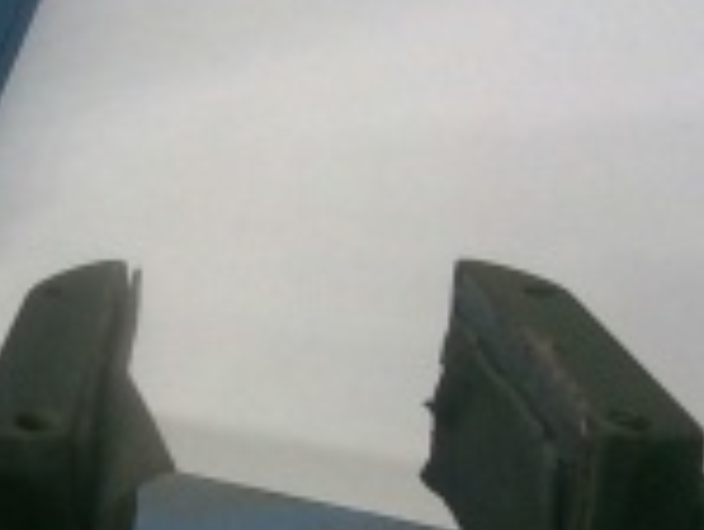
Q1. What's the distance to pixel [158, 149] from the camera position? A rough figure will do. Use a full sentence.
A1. The camera's distance to pixel [158, 149] comes out to 12 inches.

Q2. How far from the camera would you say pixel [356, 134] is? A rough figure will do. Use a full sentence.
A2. The estimated depth of pixel [356, 134] from the camera is 11 inches.

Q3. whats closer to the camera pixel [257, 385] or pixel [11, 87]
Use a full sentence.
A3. Depth-wise, of pixel [257, 385] and pixel [11, 87], the nearer is pixel [257, 385].

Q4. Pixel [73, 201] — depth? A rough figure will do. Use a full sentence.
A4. Looking through the camera, pixel [73, 201] is about 12 inches away.

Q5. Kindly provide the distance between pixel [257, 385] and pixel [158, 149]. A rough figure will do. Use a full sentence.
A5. The estimated distance from pixel [158, 149] to pixel [257, 385] is 4 inches.

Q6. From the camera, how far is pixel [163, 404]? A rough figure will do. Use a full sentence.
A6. The camera's distance to pixel [163, 404] comes out to 10 inches.

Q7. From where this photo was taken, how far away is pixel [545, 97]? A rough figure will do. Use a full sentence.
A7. The distance from the camera to pixel [545, 97] is 11 inches.

